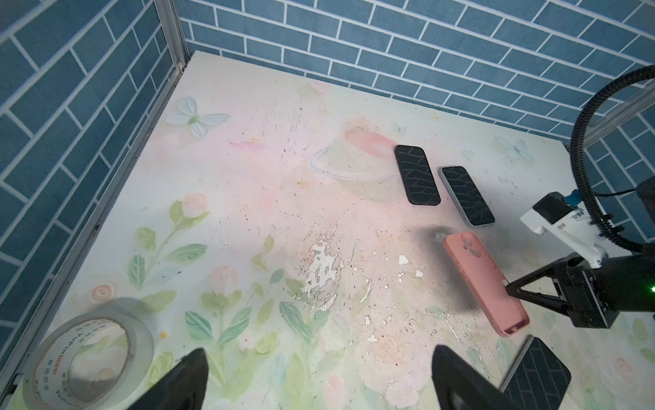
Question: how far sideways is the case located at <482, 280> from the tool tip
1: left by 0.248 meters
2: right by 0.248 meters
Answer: 2: right by 0.248 meters

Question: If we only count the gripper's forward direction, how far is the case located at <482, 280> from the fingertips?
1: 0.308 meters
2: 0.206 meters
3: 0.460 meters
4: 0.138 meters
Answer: 2: 0.206 meters

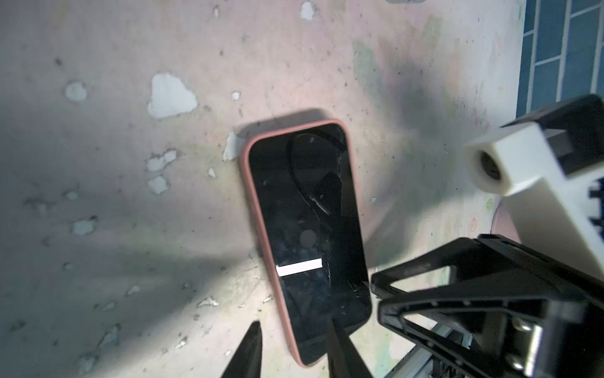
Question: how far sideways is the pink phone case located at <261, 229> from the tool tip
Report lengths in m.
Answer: Left by 0.017 meters.

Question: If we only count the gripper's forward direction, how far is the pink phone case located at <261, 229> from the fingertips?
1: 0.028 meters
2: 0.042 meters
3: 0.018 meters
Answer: 2: 0.042 meters

